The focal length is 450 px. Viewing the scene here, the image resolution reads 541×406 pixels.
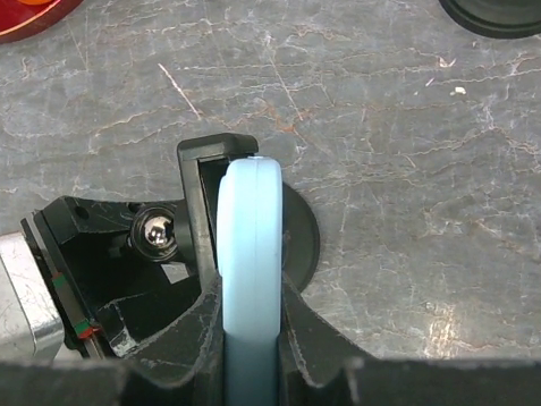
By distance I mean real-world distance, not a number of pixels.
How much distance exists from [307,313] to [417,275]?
0.252m

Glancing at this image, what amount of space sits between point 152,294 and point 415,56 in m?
0.275

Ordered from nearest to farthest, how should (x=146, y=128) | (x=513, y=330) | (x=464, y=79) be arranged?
(x=513, y=330) → (x=464, y=79) → (x=146, y=128)

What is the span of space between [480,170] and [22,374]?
34.7 cm

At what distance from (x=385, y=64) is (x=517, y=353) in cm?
23.6

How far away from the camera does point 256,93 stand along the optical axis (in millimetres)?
377

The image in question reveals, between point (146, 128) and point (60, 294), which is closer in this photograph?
point (60, 294)

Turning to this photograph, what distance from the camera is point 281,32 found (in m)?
0.379

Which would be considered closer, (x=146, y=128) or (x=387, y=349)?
(x=387, y=349)

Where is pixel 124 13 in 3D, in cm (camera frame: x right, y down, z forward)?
(-13.8, -17.8, 41.6)

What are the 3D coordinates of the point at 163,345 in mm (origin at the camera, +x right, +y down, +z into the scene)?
(-20, 27, 83)

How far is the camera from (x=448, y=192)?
1.096 feet

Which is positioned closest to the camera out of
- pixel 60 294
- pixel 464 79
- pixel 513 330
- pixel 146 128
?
pixel 60 294

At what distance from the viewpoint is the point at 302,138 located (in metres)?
0.364

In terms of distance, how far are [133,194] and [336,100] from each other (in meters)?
0.193

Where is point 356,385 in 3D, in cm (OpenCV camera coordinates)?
(0.7, 1.4, 3.4)

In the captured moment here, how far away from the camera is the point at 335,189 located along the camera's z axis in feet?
1.157

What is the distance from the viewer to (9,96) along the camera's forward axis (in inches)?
17.11

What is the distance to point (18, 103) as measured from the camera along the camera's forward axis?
0.431 m

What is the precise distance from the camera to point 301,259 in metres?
0.337

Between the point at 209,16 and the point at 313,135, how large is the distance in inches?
5.77

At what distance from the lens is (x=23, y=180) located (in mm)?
419

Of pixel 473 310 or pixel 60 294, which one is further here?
pixel 473 310
